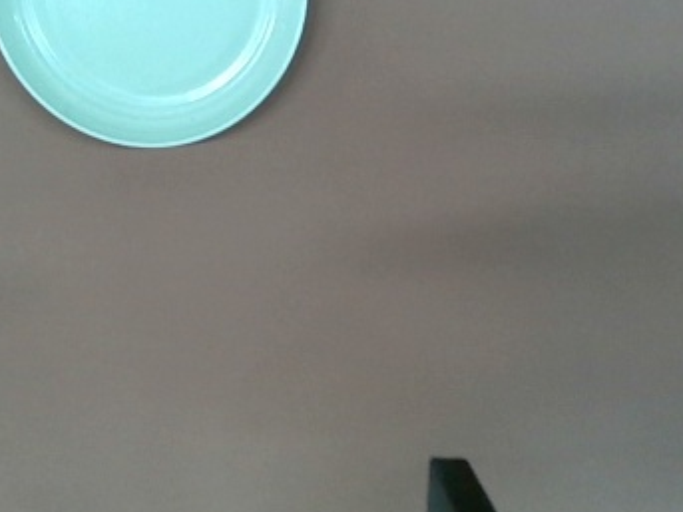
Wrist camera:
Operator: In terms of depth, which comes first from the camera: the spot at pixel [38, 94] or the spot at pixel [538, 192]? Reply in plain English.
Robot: Between the spot at pixel [38, 94] and the spot at pixel [538, 192], the one closer to the camera is the spot at pixel [38, 94].
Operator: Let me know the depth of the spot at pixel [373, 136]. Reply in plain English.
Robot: From where the picture was taken, the spot at pixel [373, 136] is about 20.8 inches away.
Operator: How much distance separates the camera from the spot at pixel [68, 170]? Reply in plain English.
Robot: The spot at pixel [68, 170] appears at a camera distance of 20.2 inches.
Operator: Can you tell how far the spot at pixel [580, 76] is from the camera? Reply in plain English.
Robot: The camera's distance to the spot at pixel [580, 76] comes out to 20.8 inches.
